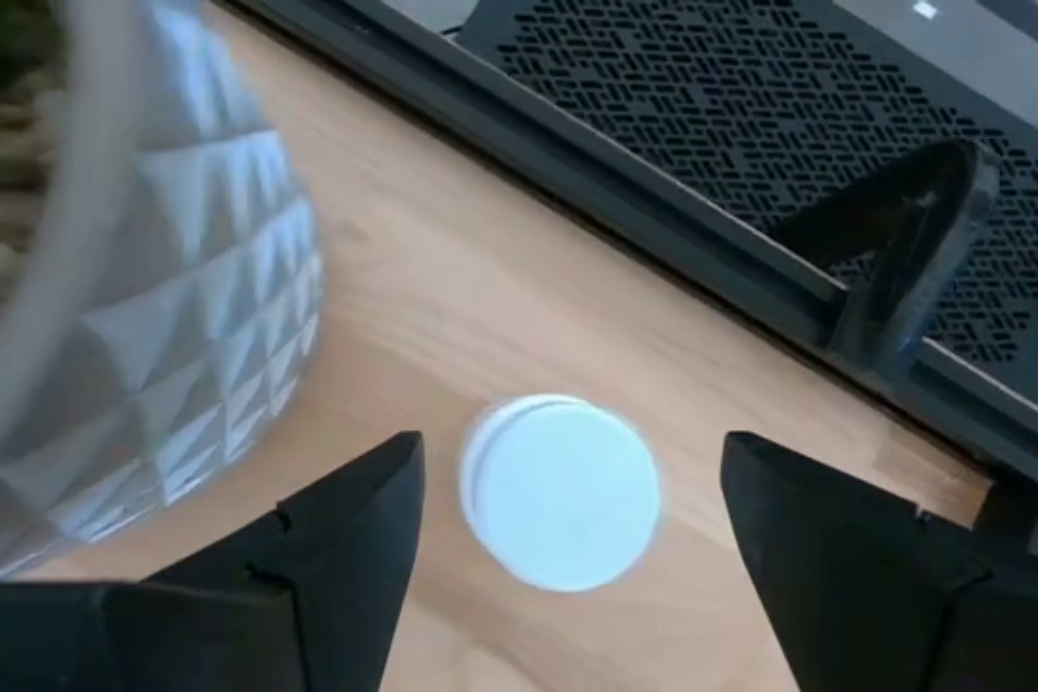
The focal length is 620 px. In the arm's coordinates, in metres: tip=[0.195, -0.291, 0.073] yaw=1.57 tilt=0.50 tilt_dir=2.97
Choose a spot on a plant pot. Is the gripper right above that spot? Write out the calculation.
Plant pot: pixel (125, 391)
Where the gripper would land: (562, 453)
Error right in the picture ~ -0.060 m
Error up in the picture ~ 0.009 m
Picture right, in the arm's axes = (cos(yaw), sin(yaw)) = (cos(1.57), sin(1.57)) = (0.001, 1.000)
Picture up, in the arm's axes = (-sin(yaw), cos(yaw)) = (-1.000, 0.001)
Move = error right * picture right + error up * picture up = -0.060 * (0.001, 1.000) + 0.009 * (-1.000, 0.001) = (-0.009, -0.060) m
Goal = tip + move = (0.195, -0.291) + (-0.009, -0.060) = (0.186, -0.351) m
Distance to move = sqrt((-0.009)**2 + (-0.060)**2) = 0.061 m
Lined up (within 0.02 m)? 0.061 >= 0.02, so no
